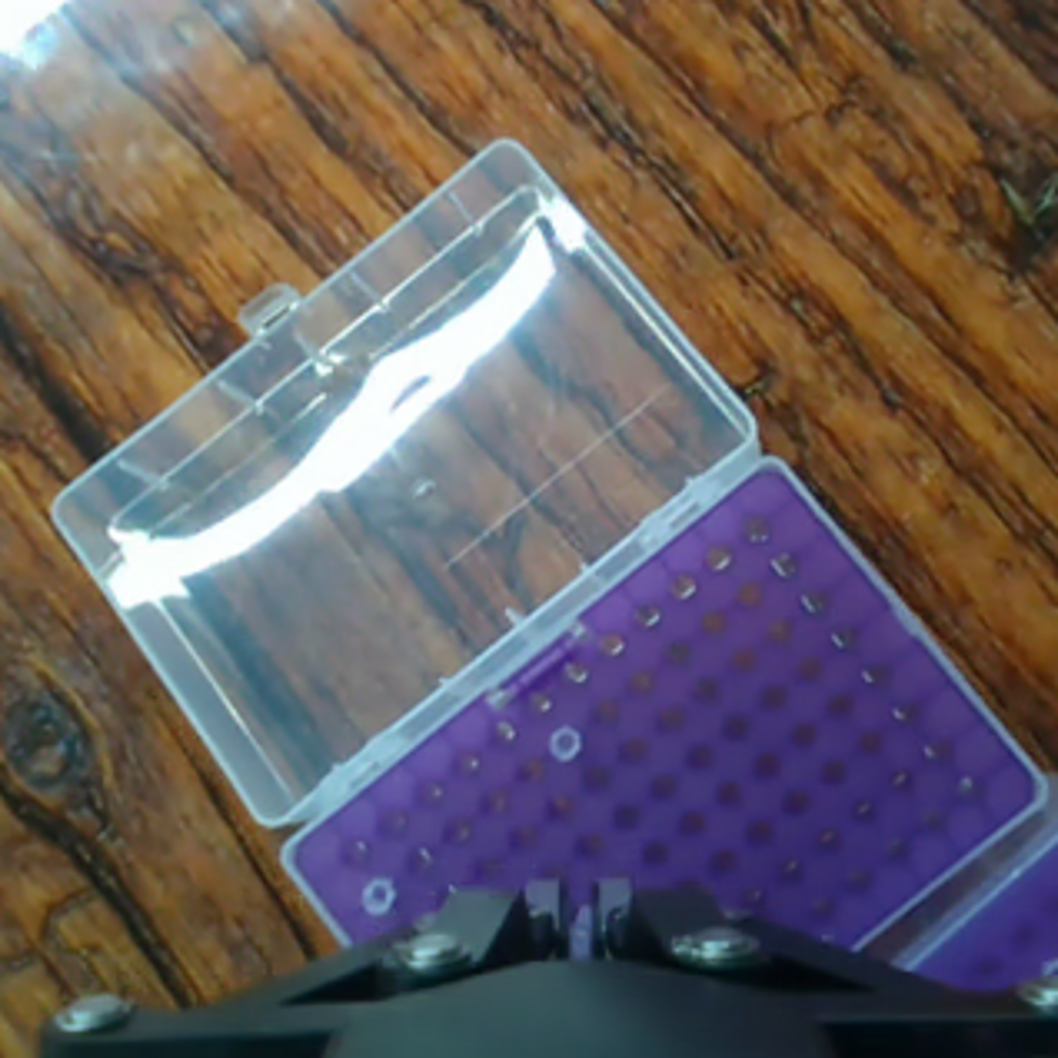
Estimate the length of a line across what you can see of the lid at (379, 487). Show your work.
Physical span ~ 13.5 cm
Edges: (154, 663), (637, 288)
Span in the image = sqrt((637 - 154)**2 + (663 - 288)**2) = 611 px
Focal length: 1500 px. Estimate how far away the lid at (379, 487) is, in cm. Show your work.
Distance from the camera = focal length * physical span / span in the image = 1500 * 13.5 / 611 = 33.1 cm
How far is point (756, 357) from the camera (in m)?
0.332
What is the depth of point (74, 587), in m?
0.337
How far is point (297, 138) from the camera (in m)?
0.340
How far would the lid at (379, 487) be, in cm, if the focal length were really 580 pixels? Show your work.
Distance from the camera = focal length * physical span / span in the image = 580 * 13.5 / 611 = 12.8 cm
